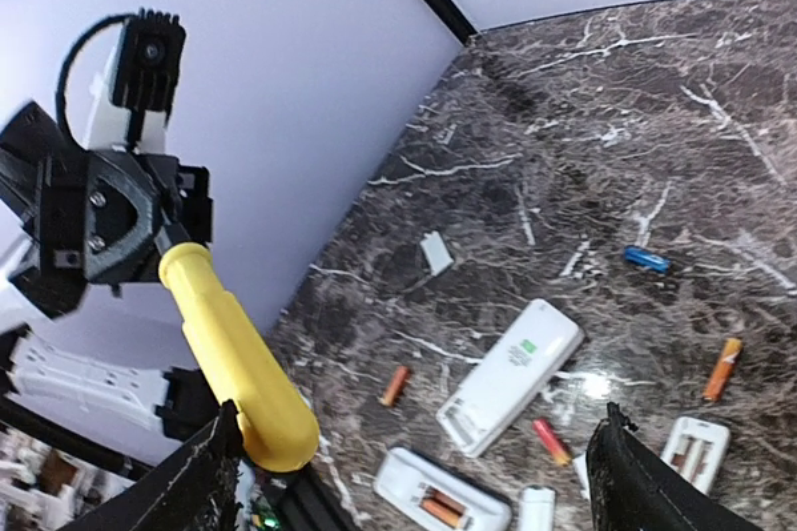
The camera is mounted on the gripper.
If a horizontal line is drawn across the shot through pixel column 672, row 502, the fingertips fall above it.
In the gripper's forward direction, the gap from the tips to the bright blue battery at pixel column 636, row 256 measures 22.7 cm.
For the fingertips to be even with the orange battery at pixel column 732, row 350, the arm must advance 11.8 cm.
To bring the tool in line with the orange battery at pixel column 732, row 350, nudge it right.
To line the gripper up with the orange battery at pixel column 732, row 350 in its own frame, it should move 20.9 cm to the right and 9.5 cm down.
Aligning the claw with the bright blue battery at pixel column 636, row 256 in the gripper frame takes 17.7 cm to the right and 8.5 cm down.
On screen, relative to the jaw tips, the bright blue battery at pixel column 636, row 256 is higher.
